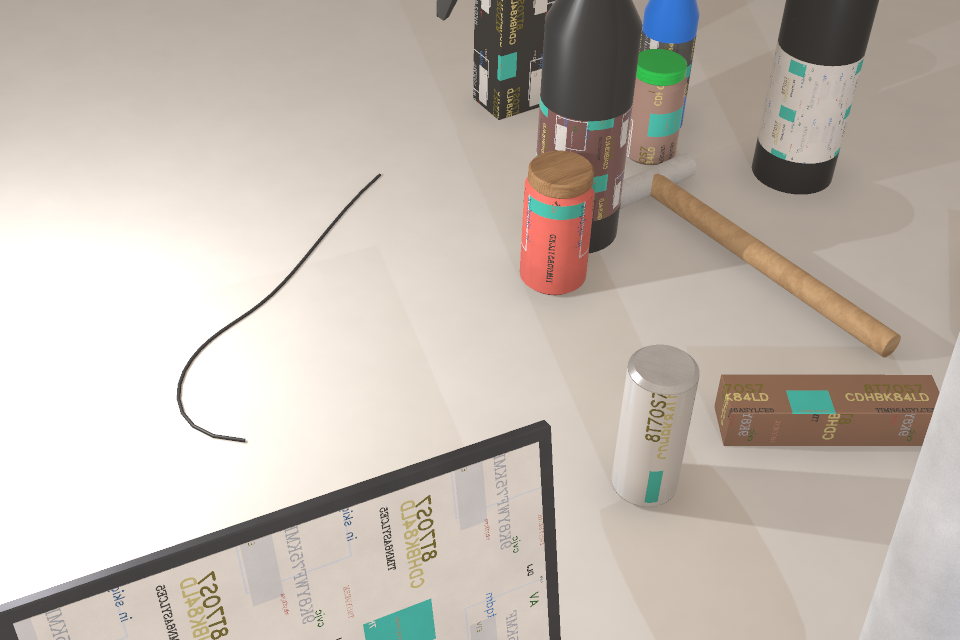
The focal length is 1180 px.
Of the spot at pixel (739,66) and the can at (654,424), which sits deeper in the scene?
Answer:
The spot at pixel (739,66).
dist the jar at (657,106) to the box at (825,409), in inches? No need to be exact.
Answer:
Approx. 17 inches.
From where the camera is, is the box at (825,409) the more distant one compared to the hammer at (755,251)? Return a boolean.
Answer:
False
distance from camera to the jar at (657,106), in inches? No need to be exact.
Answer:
Approx. 49 inches.
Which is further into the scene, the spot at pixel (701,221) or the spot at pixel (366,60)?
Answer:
The spot at pixel (366,60).
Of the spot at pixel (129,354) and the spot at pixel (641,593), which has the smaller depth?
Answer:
The spot at pixel (641,593).
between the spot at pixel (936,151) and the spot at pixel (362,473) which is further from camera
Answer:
The spot at pixel (936,151).
